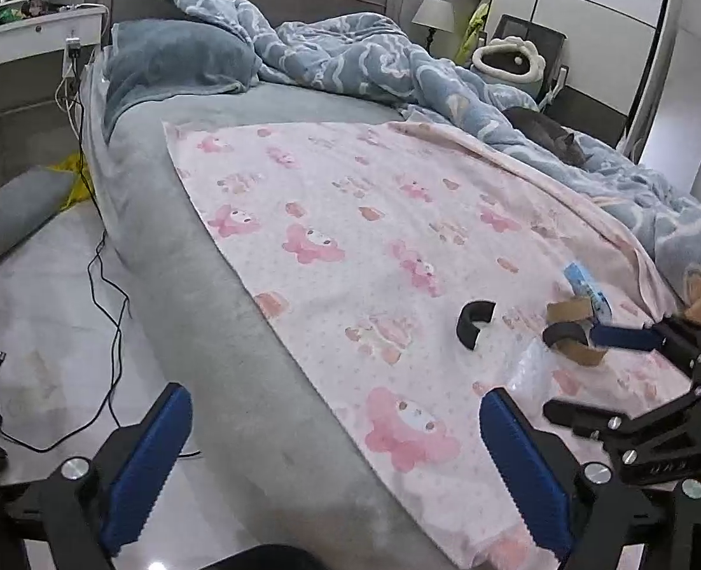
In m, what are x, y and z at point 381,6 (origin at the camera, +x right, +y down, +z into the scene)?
(0.191, -1.527, 1.754)

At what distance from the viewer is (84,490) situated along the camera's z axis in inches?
2.32

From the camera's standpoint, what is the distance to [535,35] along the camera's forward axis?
1.75 meters

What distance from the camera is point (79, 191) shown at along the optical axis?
3.564ft

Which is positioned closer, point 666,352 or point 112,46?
point 666,352

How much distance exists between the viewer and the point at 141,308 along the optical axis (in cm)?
61.2

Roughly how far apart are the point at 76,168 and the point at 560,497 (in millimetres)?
1556

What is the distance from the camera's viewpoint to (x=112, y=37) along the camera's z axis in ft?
2.98

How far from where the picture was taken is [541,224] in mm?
491

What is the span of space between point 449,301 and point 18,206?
1256mm

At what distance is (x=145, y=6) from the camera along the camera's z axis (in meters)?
1.00

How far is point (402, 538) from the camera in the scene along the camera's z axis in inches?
8.09

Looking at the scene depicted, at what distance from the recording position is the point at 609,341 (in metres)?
0.25

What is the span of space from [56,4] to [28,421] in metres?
1.45

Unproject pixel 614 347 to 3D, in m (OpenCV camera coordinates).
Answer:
(0.199, 0.047, 0.244)

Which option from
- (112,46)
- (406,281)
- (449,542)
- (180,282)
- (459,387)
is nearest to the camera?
(449,542)

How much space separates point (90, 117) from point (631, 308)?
132.9 cm

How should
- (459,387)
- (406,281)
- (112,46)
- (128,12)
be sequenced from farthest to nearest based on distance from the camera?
(128,12)
(112,46)
(406,281)
(459,387)

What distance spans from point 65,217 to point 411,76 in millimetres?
1126

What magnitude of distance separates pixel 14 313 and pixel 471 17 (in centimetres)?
309.3

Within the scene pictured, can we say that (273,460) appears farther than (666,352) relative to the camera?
Yes

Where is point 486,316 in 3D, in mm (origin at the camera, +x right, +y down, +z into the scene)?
(120, 28, 329)

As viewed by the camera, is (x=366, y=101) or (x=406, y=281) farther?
(x=366, y=101)
